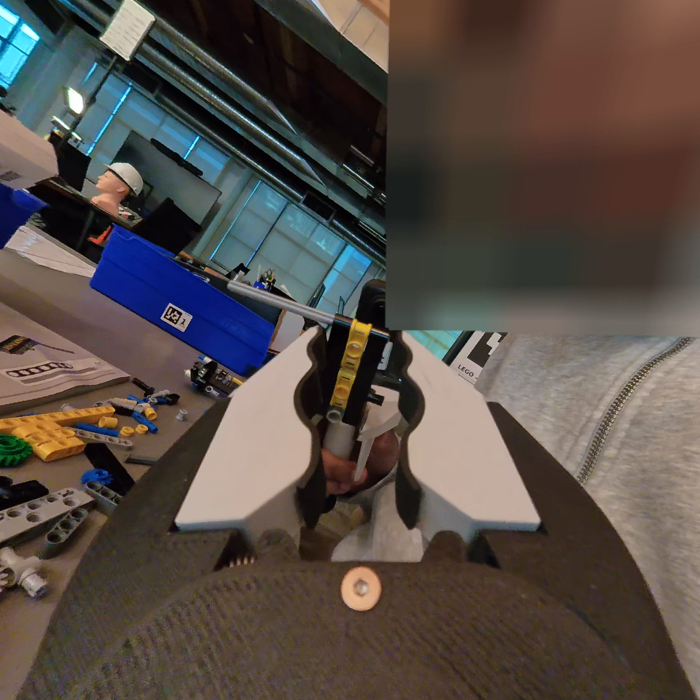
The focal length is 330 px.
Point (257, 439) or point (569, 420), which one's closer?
Point (257, 439).

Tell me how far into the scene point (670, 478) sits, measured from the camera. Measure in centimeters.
13.3 cm.

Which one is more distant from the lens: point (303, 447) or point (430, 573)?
Point (303, 447).

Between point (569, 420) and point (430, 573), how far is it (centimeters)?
19.5 cm.

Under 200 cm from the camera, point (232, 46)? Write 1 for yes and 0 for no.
0

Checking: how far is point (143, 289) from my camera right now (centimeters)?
54.1 cm.

